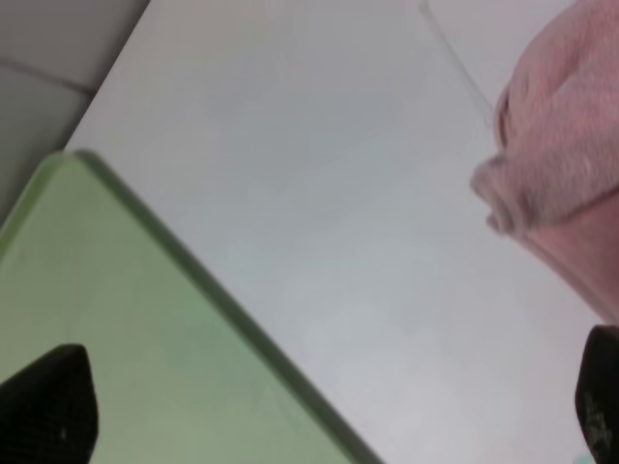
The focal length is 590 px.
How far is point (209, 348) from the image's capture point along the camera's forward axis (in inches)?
14.57

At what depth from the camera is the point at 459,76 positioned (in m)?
0.303

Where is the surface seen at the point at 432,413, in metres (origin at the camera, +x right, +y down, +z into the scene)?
(0.063, 0.093, 0.299)

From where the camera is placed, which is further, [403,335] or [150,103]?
[150,103]

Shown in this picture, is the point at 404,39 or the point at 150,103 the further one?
the point at 150,103

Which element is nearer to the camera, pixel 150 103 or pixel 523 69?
pixel 523 69

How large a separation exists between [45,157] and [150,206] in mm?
110

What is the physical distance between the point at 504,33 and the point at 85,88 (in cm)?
29.7

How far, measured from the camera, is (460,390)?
29.3cm

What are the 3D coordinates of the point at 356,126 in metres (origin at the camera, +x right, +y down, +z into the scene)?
(0.027, -0.058, 0.331)

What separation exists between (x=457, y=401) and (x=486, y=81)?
0.525 ft

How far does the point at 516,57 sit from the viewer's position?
29.0 centimetres

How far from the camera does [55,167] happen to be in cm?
45.4

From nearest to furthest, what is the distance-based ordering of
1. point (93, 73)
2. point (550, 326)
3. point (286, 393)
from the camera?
point (550, 326) → point (286, 393) → point (93, 73)

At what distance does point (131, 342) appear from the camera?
0.403m

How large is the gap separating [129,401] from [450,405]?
8.64 inches

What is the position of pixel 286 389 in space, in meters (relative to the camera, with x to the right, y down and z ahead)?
(-0.012, 0.093, 0.342)

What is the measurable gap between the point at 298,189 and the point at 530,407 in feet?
0.552

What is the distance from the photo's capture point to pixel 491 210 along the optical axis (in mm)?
285

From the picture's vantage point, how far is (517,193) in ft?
0.875

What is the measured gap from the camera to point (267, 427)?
1.132ft

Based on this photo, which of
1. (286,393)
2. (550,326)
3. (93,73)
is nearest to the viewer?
(550,326)

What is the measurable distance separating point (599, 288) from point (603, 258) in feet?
0.043
